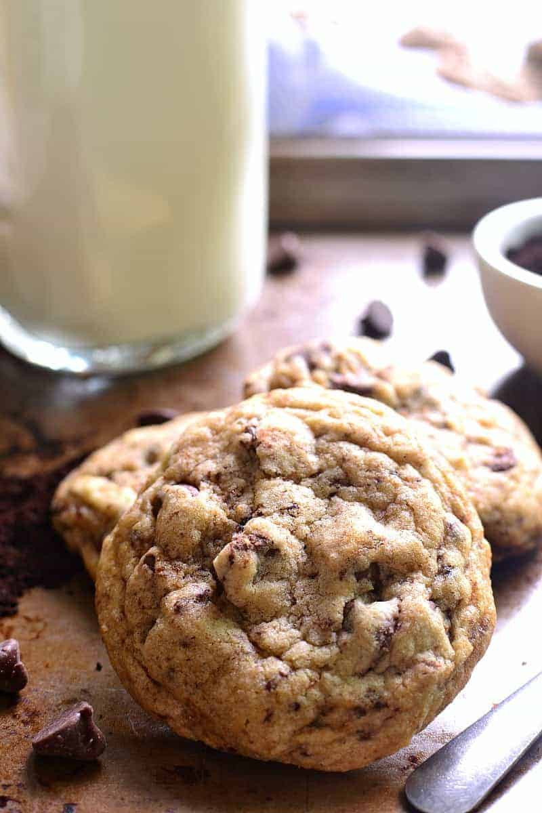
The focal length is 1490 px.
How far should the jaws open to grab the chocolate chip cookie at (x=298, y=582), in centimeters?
approx. 7 centimeters
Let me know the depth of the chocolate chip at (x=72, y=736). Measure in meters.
approx. 0.27 meters
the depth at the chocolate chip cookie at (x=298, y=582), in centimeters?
approx. 27 centimeters
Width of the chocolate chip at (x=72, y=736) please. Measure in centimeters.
approx. 1 centimeter
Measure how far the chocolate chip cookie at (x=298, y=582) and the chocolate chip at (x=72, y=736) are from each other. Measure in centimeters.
approx. 5 centimeters
